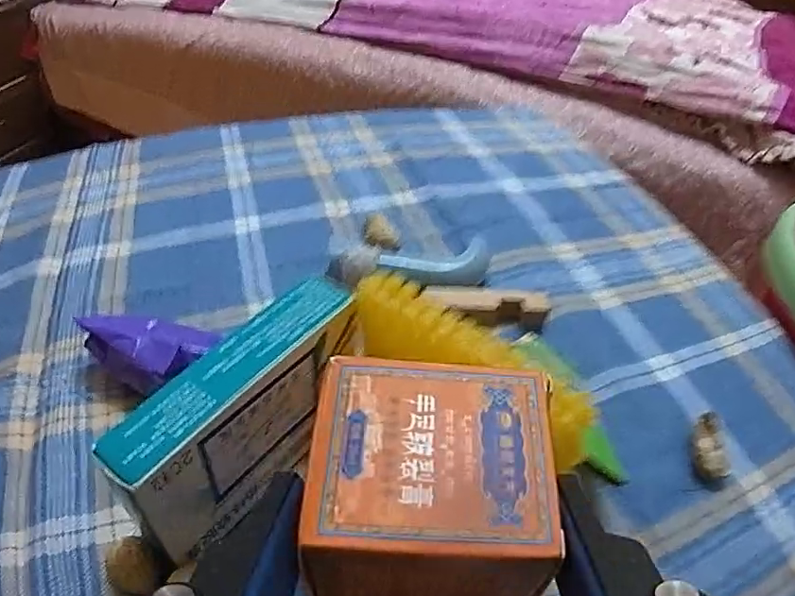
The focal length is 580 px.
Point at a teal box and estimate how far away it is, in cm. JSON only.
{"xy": [195, 456], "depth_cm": 13.6}
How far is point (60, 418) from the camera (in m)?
0.185
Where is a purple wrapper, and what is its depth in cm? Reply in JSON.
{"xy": [137, 349], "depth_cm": 18.7}
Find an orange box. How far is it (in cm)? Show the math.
Pixel: (431, 503)
Endpoints: (308, 482), (558, 501)
Size in pixels = √((558 - 308)² + (501 - 482)²) = 251 px
Physical size ≈ 4.7 cm
Distance = focal length · physical size / size in pixels = 580 · 4.7 / 251 = 10.9 cm
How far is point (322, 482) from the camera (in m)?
0.104
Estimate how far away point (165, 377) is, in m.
0.180
